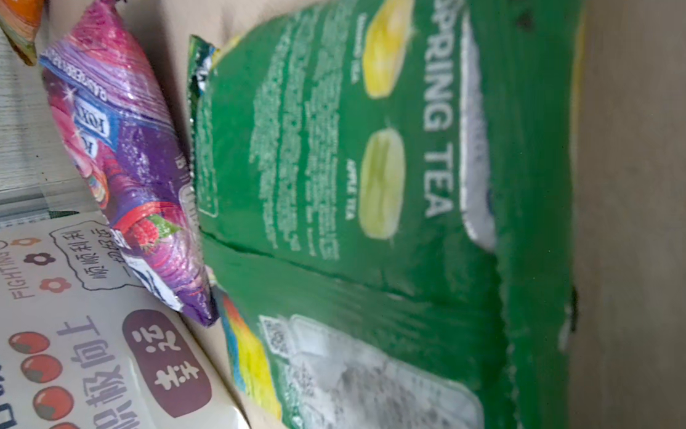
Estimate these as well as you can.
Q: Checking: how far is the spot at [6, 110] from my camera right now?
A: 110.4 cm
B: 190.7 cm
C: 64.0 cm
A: C
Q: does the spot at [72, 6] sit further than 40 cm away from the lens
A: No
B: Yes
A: A
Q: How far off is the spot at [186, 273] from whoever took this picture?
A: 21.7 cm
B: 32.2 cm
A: A
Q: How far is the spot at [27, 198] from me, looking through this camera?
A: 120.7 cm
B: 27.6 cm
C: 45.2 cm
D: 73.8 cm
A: D
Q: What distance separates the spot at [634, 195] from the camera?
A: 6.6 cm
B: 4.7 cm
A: A
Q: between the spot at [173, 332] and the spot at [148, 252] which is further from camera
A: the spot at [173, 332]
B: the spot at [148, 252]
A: A
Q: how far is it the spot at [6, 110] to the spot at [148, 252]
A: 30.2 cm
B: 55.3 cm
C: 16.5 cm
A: B
